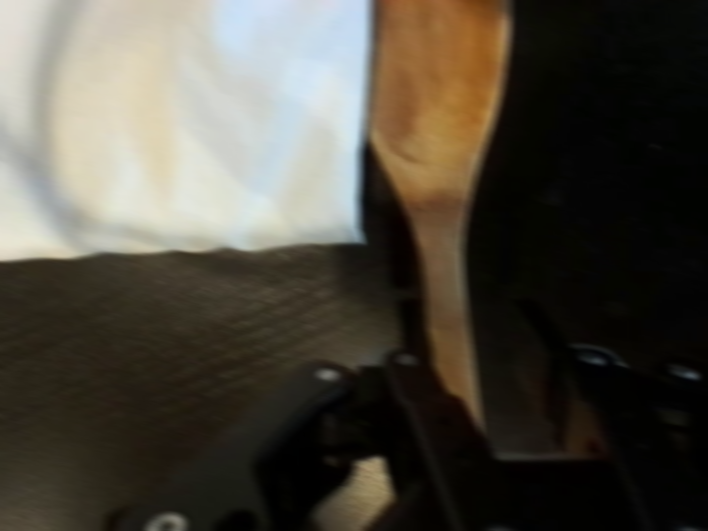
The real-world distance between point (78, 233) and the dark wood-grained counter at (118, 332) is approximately 2.0 inches.
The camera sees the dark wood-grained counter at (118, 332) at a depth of 7.4 inches.
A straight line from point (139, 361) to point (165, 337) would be 0.5 inches long.
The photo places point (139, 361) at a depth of 7.5 inches.
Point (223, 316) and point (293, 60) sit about 3.6 inches from each other.
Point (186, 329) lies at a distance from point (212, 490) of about 4.2 inches.
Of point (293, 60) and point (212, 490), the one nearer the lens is point (212, 490).
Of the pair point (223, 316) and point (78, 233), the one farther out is point (223, 316).
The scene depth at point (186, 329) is 7.3 inches.
